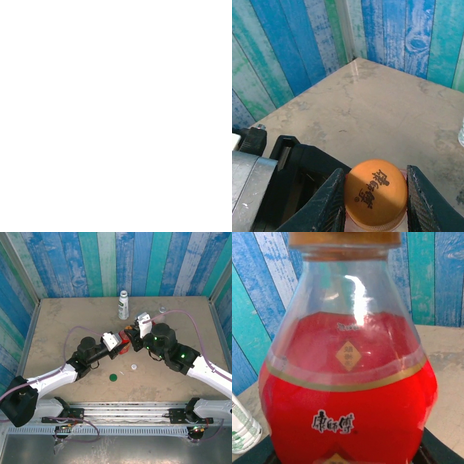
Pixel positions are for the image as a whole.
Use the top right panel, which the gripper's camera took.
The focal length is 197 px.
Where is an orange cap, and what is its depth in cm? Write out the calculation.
Pixel: (375, 192)
Opposite edges: (344, 195), (406, 195)
Apparent size = 406 - 344 = 62 px
True size ~ 2.7 cm
Distance = focal length * true size / apparent size = 197 * 2.7 / 62 = 8.6 cm
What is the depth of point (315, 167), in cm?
15.4
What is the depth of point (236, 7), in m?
0.517
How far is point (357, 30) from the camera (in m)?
0.803
